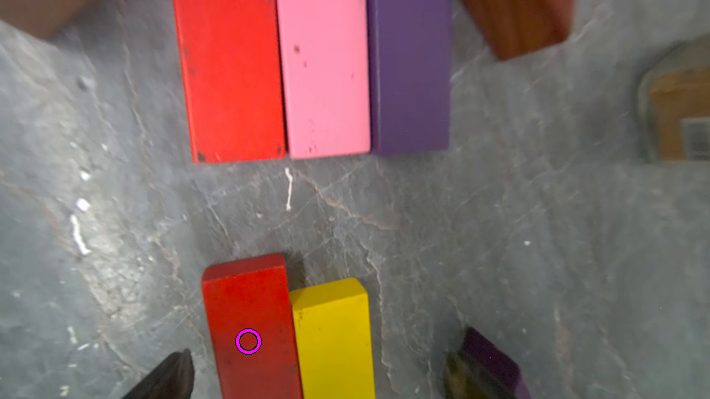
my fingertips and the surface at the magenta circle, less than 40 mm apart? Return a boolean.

True

